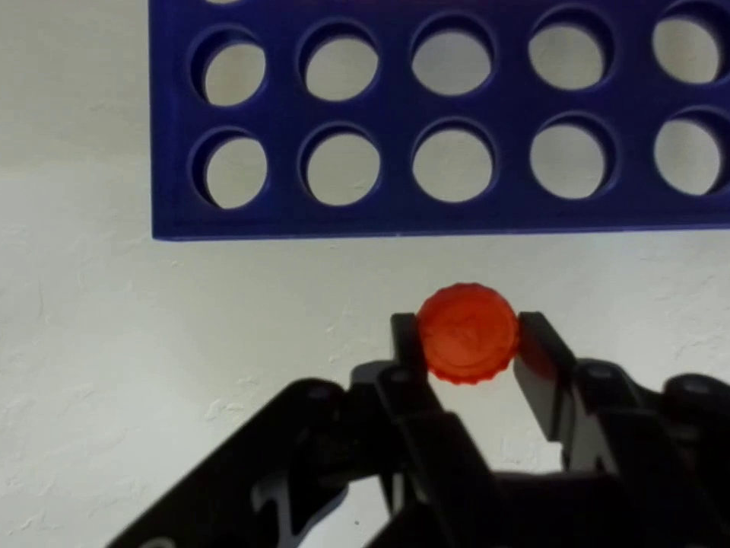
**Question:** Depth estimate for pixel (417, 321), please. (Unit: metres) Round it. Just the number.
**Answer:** 0.16

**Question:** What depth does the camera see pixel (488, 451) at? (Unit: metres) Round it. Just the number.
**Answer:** 0.32

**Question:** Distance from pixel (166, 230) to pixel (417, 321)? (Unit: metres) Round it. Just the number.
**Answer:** 0.08

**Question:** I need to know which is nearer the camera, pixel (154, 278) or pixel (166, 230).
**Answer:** pixel (166, 230)

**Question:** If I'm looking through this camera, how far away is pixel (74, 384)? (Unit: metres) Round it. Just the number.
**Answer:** 0.31

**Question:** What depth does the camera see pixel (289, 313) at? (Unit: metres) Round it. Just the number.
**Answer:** 0.32

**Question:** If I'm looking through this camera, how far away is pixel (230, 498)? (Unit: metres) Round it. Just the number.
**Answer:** 0.09

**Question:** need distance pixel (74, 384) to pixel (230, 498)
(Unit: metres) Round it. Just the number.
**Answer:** 0.26

